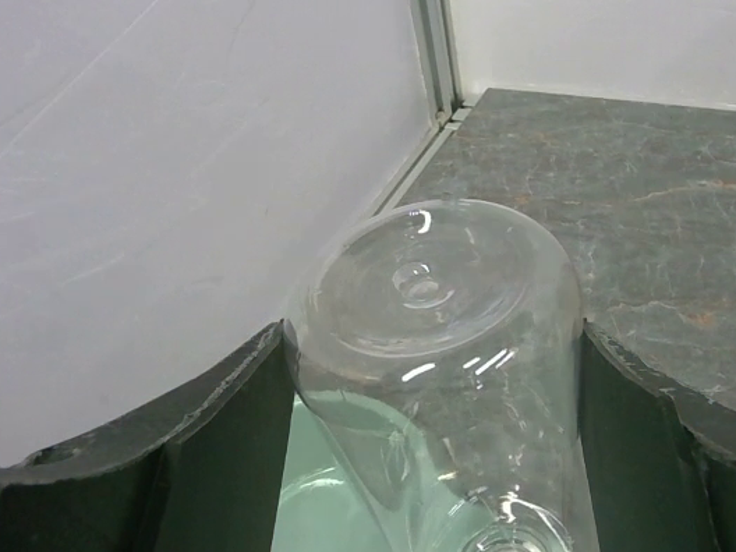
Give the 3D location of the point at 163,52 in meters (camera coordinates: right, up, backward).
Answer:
(-0.123, 0.137, -0.383)

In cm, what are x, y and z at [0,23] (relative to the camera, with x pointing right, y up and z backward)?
(-17.4, 12.1, -30.7)

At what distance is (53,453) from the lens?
0.267 ft

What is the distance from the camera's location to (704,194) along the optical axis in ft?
1.491

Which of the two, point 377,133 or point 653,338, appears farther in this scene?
point 377,133

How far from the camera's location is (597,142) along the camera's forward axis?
53.2cm

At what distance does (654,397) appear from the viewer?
91 mm

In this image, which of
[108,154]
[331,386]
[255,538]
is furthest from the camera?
[108,154]

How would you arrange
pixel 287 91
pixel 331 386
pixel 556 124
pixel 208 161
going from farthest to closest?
1. pixel 556 124
2. pixel 287 91
3. pixel 208 161
4. pixel 331 386

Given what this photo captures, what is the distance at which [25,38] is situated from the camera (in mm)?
318

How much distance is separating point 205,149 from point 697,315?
0.351 meters

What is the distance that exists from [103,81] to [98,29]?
27mm

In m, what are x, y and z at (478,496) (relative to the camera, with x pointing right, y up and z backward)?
(0.029, -0.058, -0.155)

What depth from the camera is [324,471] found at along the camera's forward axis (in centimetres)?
36.8

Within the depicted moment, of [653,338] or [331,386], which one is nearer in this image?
[331,386]

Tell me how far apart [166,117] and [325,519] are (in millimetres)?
263

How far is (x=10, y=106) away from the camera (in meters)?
0.320

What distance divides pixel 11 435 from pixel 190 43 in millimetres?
253

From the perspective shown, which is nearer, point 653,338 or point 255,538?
point 255,538

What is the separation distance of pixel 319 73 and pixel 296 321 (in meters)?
0.404

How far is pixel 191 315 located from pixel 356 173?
0.217 metres

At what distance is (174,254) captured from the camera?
1.394ft

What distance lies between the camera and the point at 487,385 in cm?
13.3
